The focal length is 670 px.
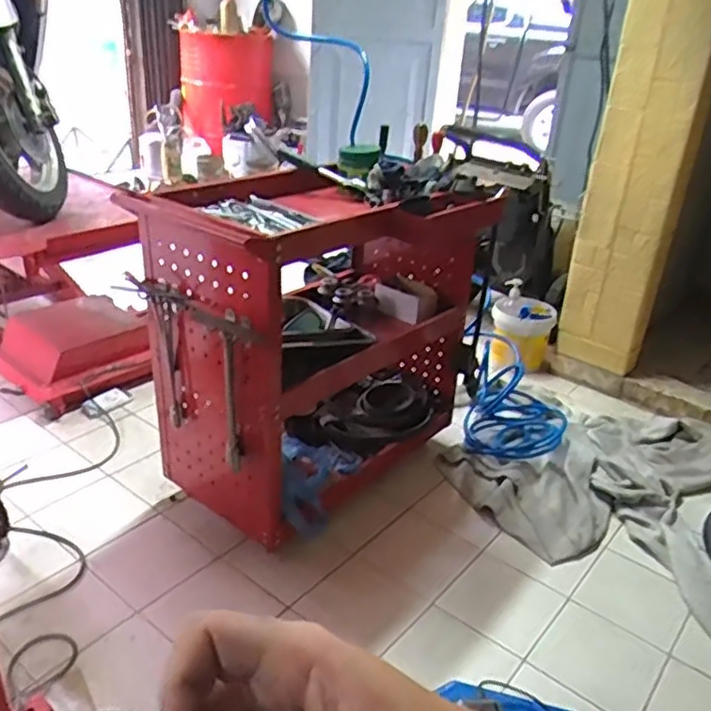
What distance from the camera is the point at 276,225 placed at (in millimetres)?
1294

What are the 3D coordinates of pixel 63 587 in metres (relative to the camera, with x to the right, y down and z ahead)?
(-0.591, 0.469, 1.359)

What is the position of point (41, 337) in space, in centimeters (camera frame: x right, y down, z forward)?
(-100.8, -5.9, 216.0)

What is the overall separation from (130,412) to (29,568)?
66.3 centimetres

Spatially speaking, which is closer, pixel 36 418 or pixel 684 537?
pixel 684 537

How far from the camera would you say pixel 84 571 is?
139.9cm

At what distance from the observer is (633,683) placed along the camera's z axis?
1232 mm

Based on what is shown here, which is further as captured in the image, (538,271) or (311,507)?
(538,271)

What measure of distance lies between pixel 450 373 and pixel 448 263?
0.314 m

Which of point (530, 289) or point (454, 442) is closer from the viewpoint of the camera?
point (454, 442)

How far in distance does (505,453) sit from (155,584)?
0.985m

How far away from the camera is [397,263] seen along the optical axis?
5.936 ft

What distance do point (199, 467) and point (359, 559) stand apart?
0.396 m

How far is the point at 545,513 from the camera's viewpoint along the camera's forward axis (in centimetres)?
164.4

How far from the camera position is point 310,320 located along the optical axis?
1.571m

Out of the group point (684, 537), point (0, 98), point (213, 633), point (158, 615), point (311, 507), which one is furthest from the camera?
point (0, 98)

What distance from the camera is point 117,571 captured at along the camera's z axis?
55.29 inches

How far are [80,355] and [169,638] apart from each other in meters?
0.972

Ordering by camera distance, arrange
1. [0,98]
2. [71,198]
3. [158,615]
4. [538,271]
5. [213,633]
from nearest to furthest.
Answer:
[213,633], [158,615], [0,98], [71,198], [538,271]

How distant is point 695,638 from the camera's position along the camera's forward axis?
4.387 ft

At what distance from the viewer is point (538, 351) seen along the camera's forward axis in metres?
2.413

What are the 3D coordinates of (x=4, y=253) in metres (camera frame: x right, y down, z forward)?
(-0.913, -0.265, 1.746)

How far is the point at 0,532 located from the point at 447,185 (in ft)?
4.057
